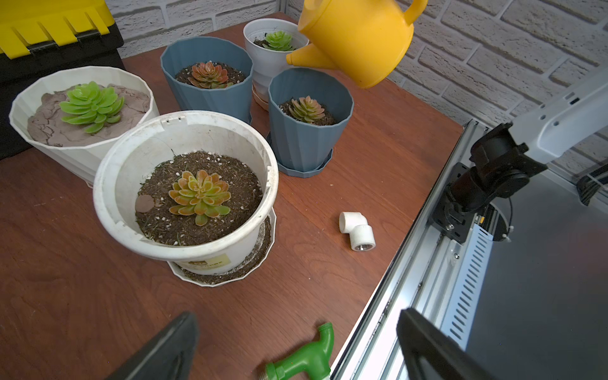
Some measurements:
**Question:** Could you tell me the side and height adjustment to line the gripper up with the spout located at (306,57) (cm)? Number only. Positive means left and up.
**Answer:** -1.0, 11.6

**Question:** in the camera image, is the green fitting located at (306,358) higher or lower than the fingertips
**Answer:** lower

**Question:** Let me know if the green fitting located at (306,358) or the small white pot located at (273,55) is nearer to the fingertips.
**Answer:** green fitting

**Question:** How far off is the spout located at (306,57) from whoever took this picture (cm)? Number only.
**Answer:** 30.8

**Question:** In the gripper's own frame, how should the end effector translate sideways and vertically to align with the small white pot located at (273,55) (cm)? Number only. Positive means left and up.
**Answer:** 4.8, 12.7

